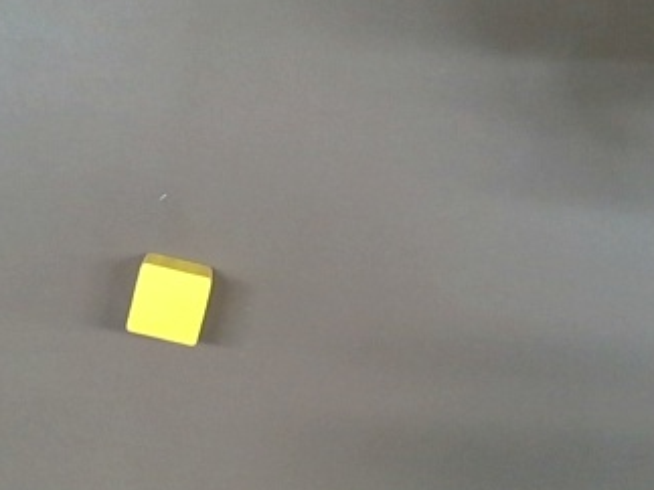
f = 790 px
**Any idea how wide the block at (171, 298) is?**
54 millimetres

